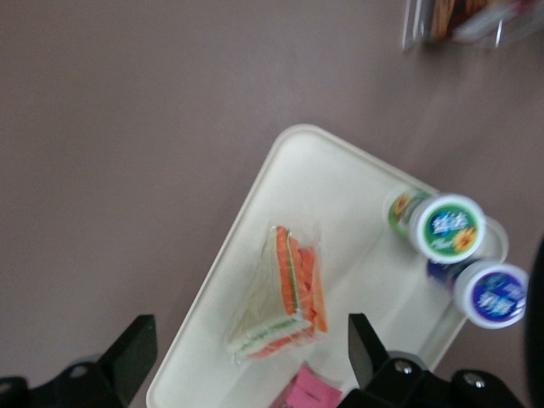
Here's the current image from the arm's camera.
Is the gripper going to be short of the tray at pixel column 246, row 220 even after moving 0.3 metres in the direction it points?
Nope

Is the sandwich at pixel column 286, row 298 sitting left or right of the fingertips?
right

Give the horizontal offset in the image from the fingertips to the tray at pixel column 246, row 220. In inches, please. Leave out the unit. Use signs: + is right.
-0.9

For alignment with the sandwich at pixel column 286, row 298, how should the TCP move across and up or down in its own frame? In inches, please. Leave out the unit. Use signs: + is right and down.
[0.7, 1.3]

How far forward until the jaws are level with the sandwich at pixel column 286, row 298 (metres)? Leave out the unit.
0.099

